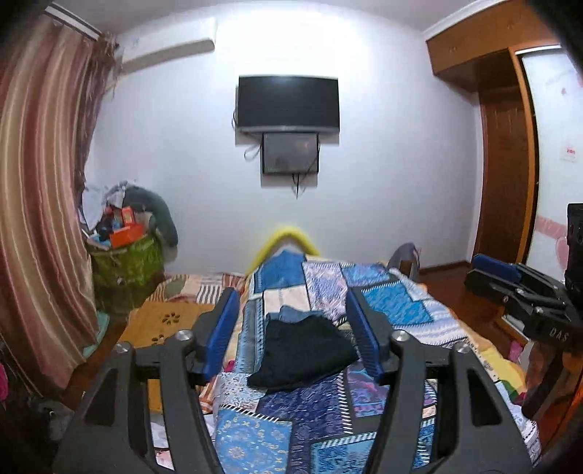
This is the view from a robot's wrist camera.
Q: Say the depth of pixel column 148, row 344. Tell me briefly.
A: Pixel column 148, row 344 has a depth from the camera of 551 millimetres.
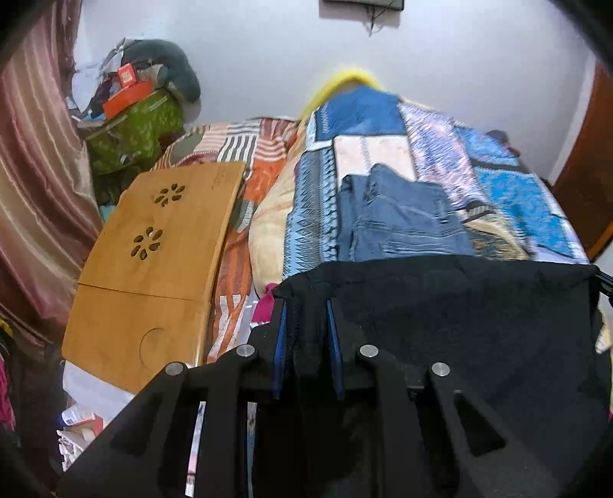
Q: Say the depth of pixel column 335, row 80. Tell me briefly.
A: Pixel column 335, row 80 has a depth from the camera of 1032 millimetres.
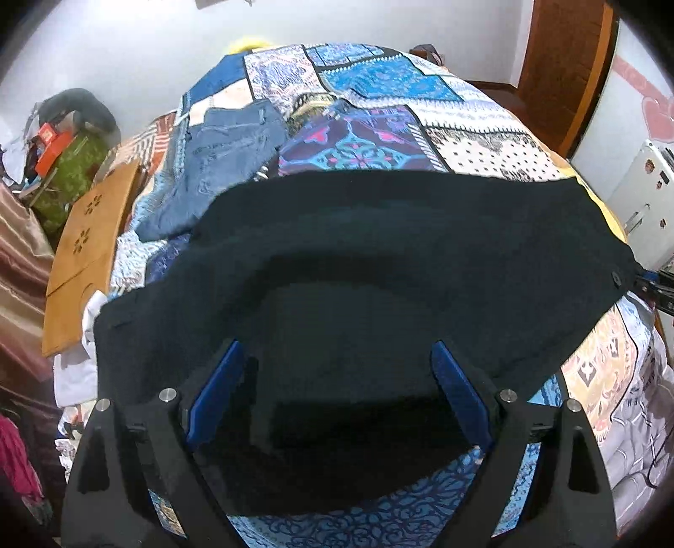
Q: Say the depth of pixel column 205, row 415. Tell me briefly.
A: Pixel column 205, row 415 has a depth from the camera of 64 millimetres.
